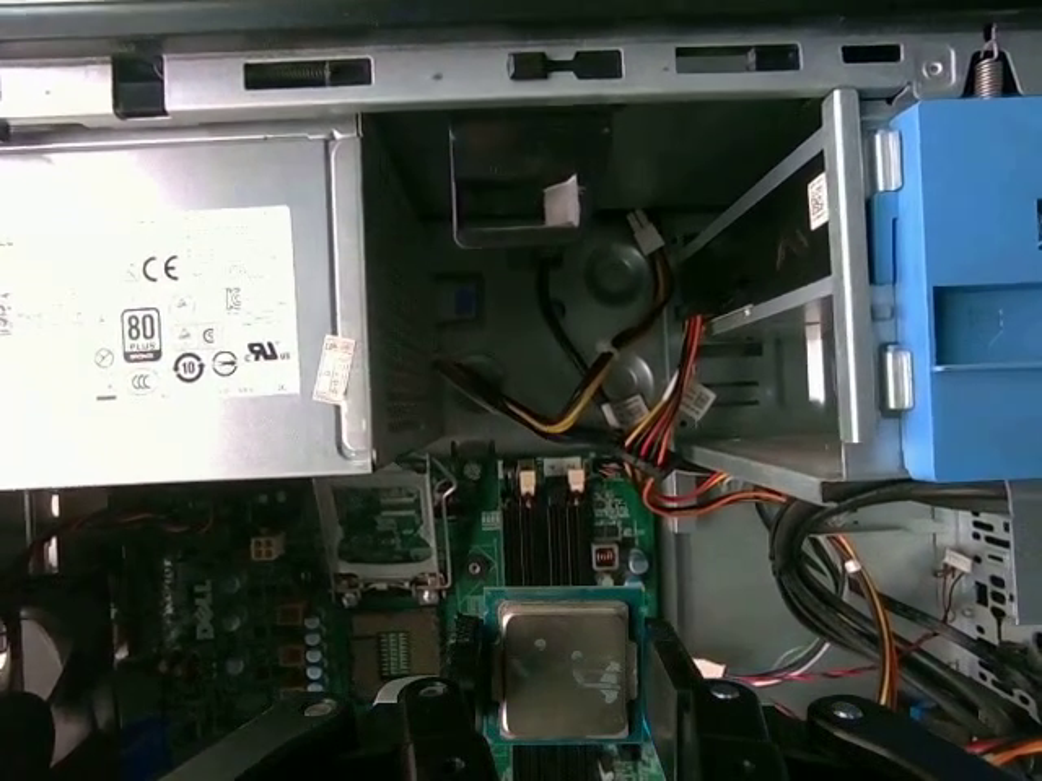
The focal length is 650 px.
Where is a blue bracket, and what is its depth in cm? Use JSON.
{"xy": [971, 293], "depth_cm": 13.8}
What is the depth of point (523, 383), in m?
0.30
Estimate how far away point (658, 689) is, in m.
0.13
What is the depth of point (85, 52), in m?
0.13
